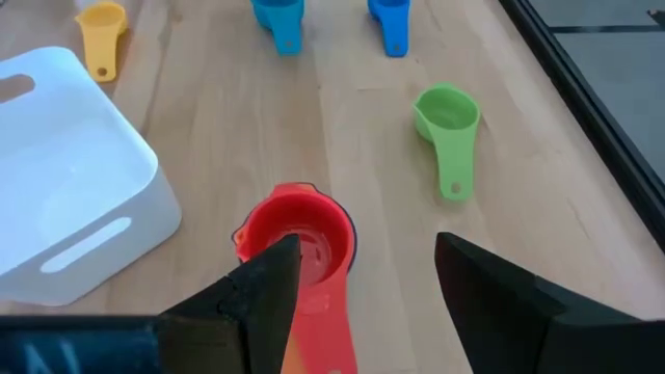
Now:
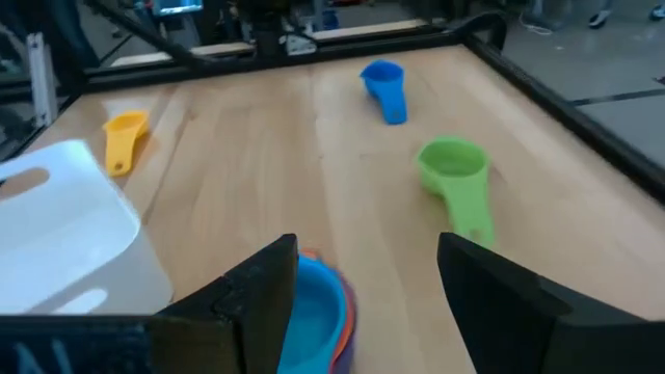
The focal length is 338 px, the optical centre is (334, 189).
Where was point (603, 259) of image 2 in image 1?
[554, 215]
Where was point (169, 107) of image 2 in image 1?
[148, 1]
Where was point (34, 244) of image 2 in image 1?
[27, 154]
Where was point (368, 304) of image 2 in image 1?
[358, 239]
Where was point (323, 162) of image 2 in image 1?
[321, 93]
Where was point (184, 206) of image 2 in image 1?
[181, 126]
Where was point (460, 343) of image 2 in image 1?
[431, 275]
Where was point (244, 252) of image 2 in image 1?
[246, 181]
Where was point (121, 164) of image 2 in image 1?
[104, 70]
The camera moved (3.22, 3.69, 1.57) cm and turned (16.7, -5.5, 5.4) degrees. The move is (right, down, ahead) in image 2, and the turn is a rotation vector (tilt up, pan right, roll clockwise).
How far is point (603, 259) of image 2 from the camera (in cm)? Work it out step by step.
Same point in image 1: (554, 215)
Lens distortion: small
Corrected for the turn = (554, 215) rotated by (-16.7, 5.5, -5.4) degrees = (626, 299)
Shift in y = 299 - 259 = 40 px
Pixels from centre = 299 - 189 = 110 px
Depth = (focal length · move down - pixels from centre · move ahead) / shift = (338 · 3.69 - 110 · 1.57) / 40 = (1247.22 - 172.7) / 40 = 1074.52 / 40 = 26.9 cm
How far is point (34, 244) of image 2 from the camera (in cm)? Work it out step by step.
Same point in image 1: (27, 154)
Lens distortion: small
Corrected for the turn = (27, 154) rotated by (-16.7, 5.5, -5.4) degrees = (78, 279)
Shift in x = 78 - 34 = 44 px
Pixels from centre = 78 - 334 = -256 px
Depth = (focal length · move right - pixels from centre · move ahead) / shift = (338 · 3.22 - (-256) · 1.57) / 44 = (1088.36 - (-401.92)) / 44 = 1490.28 / 44 = 33.9 cm
